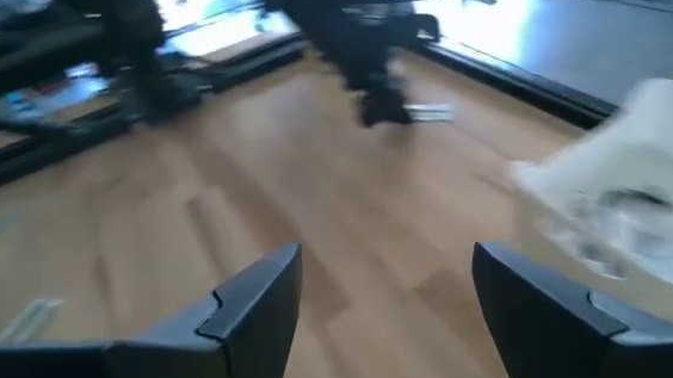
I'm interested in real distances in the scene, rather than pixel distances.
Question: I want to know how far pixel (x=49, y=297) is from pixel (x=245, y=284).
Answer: roughly 40.9 centimetres

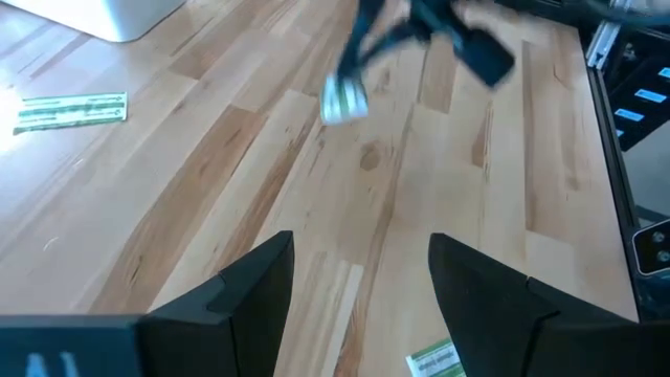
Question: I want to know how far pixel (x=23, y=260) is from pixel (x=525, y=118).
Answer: roughly 48.6 centimetres

